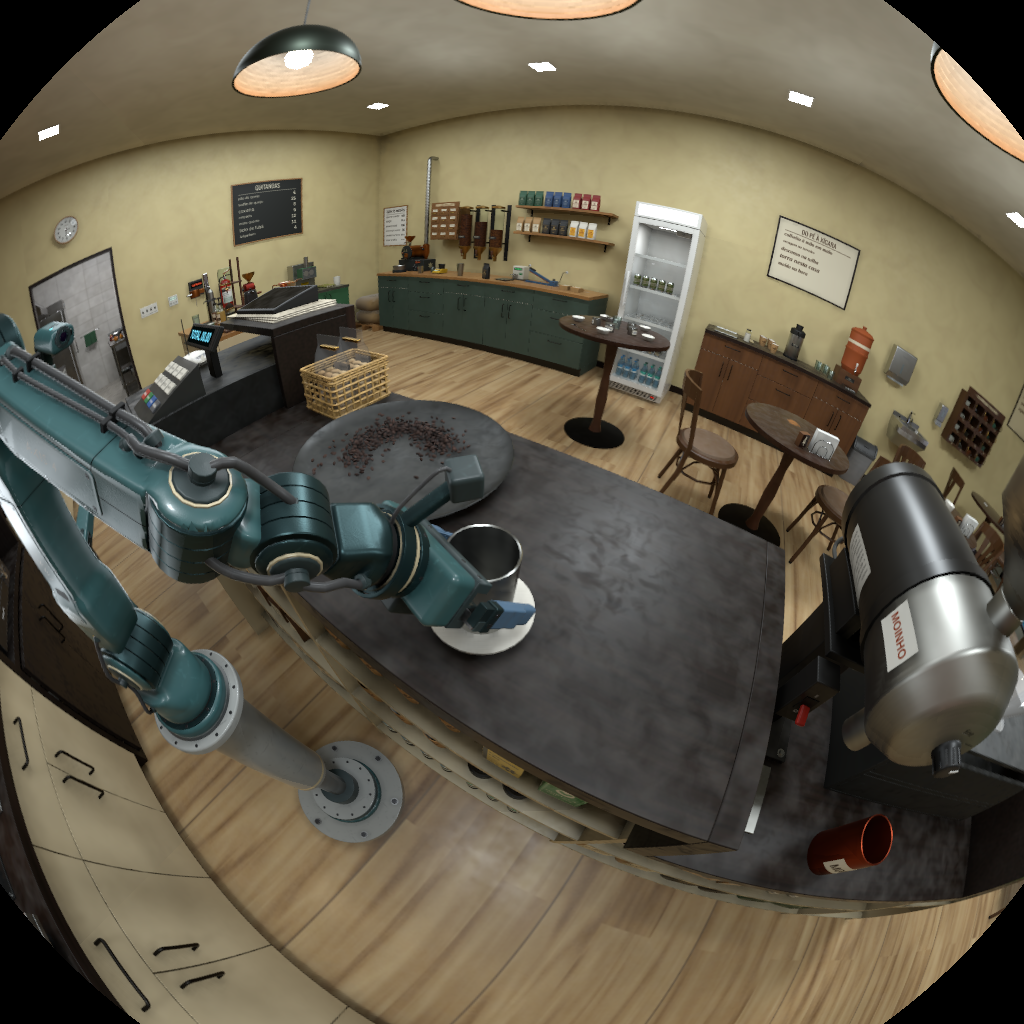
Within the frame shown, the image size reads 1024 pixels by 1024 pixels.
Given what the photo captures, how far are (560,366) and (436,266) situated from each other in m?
2.53

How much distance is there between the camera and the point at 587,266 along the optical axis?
3.61m

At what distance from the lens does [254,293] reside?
2.44m

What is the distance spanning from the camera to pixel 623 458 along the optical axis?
2.70 metres

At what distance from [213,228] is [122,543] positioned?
3720 mm

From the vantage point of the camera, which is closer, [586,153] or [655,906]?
[655,906]

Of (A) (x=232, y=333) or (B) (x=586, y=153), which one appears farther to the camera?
(B) (x=586, y=153)

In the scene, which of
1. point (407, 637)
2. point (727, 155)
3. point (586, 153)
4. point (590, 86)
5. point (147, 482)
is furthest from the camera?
point (586, 153)

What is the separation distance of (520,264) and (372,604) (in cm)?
473.8

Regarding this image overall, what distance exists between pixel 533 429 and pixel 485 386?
0.91 metres

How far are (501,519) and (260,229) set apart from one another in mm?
5340

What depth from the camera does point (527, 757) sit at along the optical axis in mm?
308

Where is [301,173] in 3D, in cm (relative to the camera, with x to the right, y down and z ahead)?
(-274.5, -441.4, 301.6)

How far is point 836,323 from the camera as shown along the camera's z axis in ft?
8.08

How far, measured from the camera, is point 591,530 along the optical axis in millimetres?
554

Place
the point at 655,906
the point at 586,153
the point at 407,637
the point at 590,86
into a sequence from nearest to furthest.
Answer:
the point at 407,637 → the point at 655,906 → the point at 590,86 → the point at 586,153

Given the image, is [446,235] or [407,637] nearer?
[407,637]

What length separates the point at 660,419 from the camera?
10.842ft

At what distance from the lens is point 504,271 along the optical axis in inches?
162.63

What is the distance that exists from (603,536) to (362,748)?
3.795 feet

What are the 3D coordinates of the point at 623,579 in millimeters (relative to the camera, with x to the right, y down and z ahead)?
(148, 90, 486)

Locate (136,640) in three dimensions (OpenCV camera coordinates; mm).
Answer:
(-437, 150, 271)

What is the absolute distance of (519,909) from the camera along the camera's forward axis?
730 millimetres
